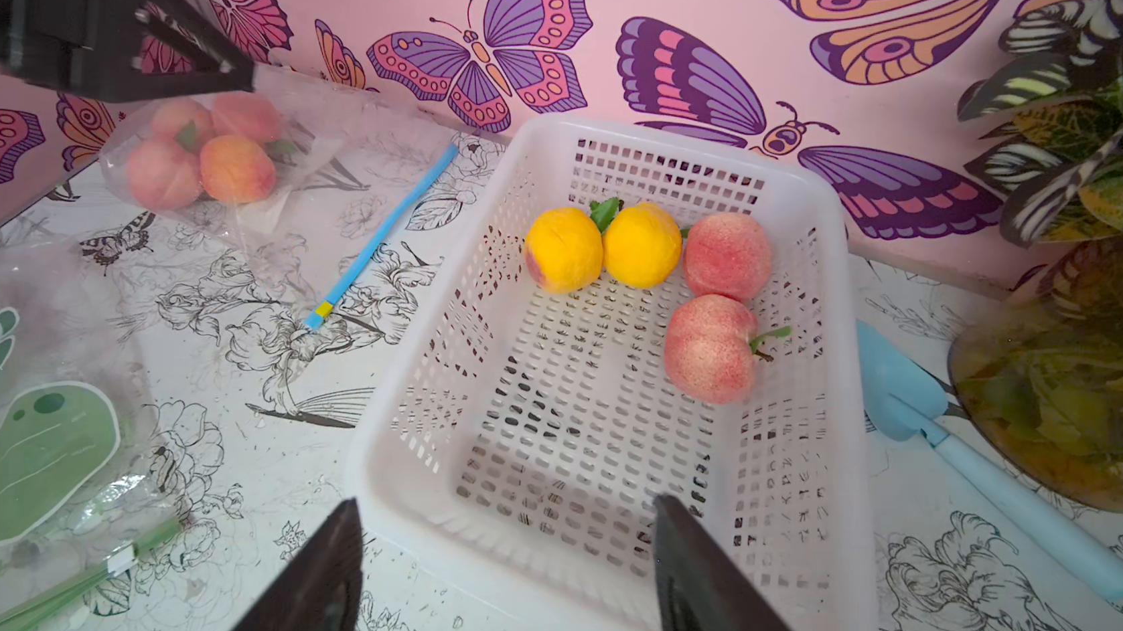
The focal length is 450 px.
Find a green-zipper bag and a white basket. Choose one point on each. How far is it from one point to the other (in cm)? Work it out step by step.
Green-zipper bag: pixel (33, 458), depth ≈ 33.9 cm
White basket: pixel (430, 417), depth ≈ 31.3 cm
Difference in the image plane ≈ 30.4 cm
Depth difference = 33.9 - 31.3 = 2.6 cm
Distance = √(difference in the image plane² + depth difference²) = √(30.4² + 2.6²) = 30.5 cm
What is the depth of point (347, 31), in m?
0.60
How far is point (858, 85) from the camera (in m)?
0.39
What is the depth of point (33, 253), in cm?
47.5
